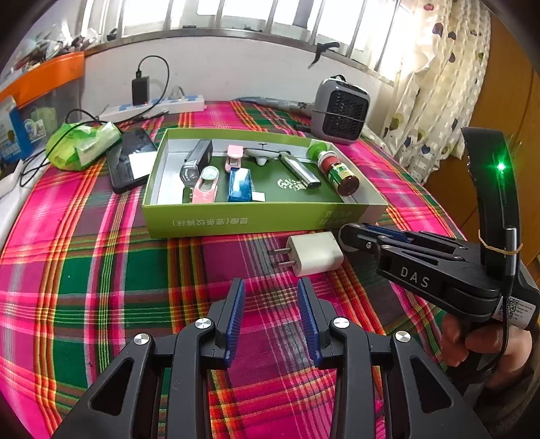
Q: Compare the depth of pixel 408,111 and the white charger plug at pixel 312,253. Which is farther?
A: Pixel 408,111
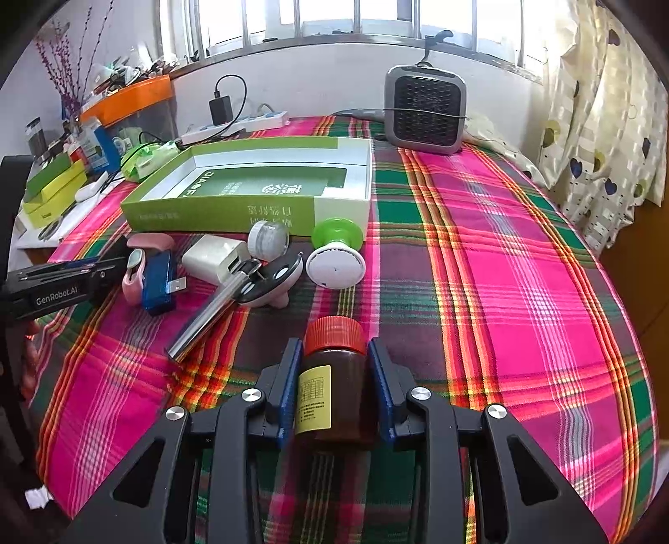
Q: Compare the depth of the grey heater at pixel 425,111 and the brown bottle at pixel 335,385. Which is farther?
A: The grey heater
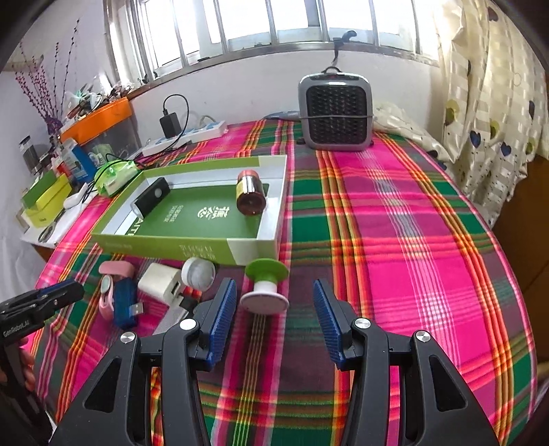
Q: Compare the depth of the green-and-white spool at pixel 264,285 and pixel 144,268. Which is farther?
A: Pixel 144,268
